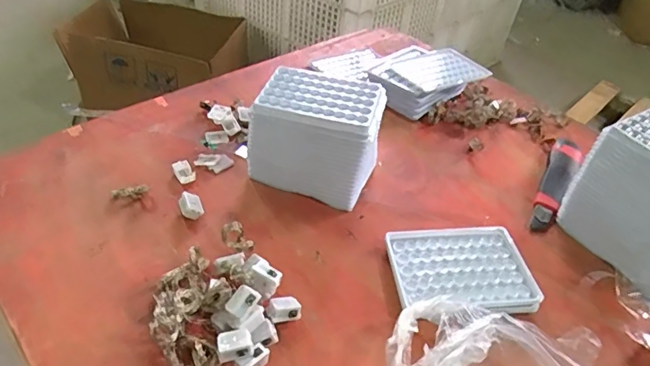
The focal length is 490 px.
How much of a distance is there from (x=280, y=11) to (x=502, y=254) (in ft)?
3.33

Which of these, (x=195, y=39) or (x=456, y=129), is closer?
(x=456, y=129)

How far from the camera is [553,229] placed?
0.55 m

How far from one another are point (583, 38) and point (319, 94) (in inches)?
84.91

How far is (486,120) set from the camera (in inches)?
26.90

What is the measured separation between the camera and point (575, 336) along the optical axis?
1.200 ft

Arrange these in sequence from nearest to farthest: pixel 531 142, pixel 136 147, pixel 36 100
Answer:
pixel 136 147, pixel 531 142, pixel 36 100

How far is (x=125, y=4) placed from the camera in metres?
1.41

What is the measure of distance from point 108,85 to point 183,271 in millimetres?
1002

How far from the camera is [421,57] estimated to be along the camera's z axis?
2.416 feet

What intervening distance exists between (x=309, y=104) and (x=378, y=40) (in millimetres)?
402

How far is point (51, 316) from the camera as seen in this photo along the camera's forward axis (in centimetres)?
42.1

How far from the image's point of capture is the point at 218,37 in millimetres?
1428

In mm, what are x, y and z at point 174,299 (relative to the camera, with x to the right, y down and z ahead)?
(-123, 95, 397)

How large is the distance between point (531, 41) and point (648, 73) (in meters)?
0.49

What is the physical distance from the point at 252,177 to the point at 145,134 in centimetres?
16.0

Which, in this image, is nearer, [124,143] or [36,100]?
[124,143]

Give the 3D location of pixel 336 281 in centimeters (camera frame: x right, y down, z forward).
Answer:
(1.1, 9.6, 47.5)

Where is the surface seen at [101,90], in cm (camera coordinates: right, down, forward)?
(-58.9, -24.3, 128.5)

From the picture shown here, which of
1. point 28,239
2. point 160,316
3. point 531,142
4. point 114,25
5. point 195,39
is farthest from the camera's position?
point 195,39

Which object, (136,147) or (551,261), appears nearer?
(551,261)

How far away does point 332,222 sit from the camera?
52.5cm

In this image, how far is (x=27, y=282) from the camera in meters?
0.45
